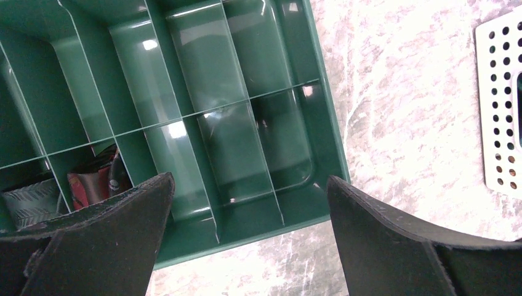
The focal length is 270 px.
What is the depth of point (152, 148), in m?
0.291
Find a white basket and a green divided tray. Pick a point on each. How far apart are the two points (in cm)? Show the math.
White basket: at (499, 33), depth ≈ 27.8 cm
Green divided tray: at (232, 81), depth ≈ 28.7 cm
Difference in the image plane ≈ 28.6 cm
Depth difference = 28.7 − 27.8 = 0.9 cm
Total distance = √(difference in the image plane² + depth difference²) = √(28.6² + 0.9²) = 28.6 cm
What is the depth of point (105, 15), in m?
0.245
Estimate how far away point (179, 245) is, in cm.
24.6
